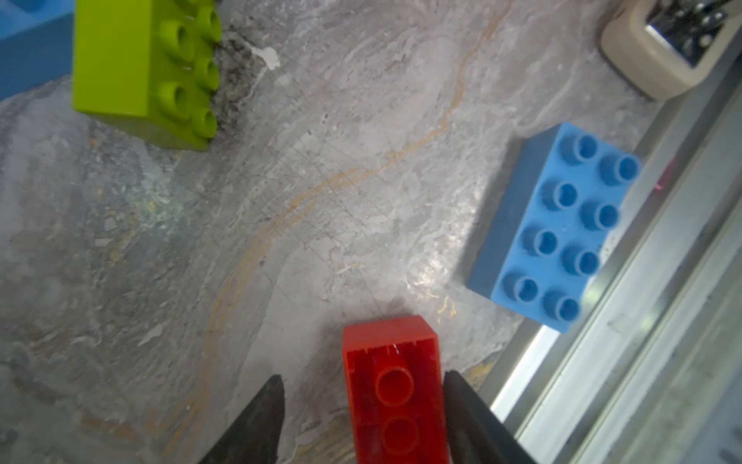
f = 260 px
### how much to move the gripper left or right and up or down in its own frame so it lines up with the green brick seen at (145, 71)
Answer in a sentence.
Move the gripper 0.06 meters to the left and 0.09 meters up.

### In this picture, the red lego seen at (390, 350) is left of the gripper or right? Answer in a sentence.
Aligning the TCP with the red lego seen at (390, 350) requires a shift to the right.

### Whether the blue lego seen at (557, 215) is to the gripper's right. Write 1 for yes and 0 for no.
1

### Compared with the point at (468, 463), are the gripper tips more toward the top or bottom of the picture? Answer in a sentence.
The gripper tips are closer to the top edge than the point at (468, 463).

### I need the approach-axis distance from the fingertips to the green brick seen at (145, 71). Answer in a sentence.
The axial distance from the jaws to the green brick seen at (145, 71) is 0.02 meters.

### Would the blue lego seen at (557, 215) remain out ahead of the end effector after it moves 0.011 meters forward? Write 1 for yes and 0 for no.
1

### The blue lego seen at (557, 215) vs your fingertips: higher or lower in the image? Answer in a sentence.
In the image, the blue lego seen at (557, 215) appears higher than the fingertips.

